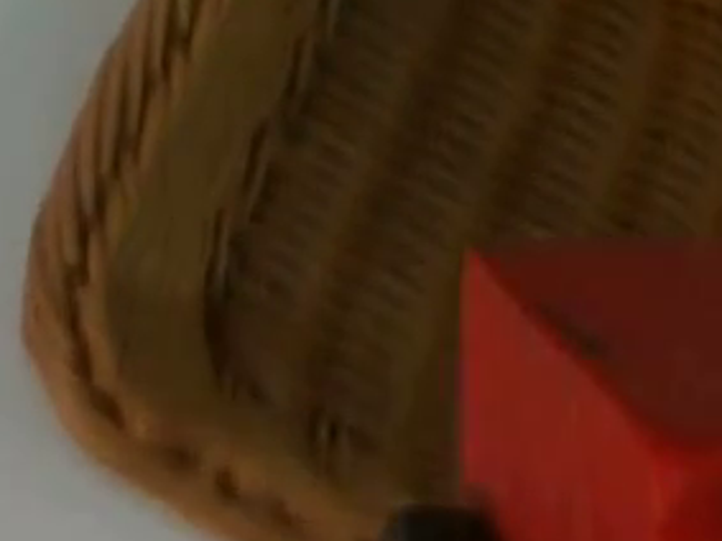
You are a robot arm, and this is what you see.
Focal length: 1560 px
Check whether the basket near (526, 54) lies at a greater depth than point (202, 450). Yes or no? Yes
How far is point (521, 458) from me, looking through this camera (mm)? 104 mm
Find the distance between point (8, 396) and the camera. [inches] 11.9 in
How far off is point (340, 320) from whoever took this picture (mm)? 313 mm
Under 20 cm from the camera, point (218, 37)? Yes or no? No
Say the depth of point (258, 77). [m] 0.305 m
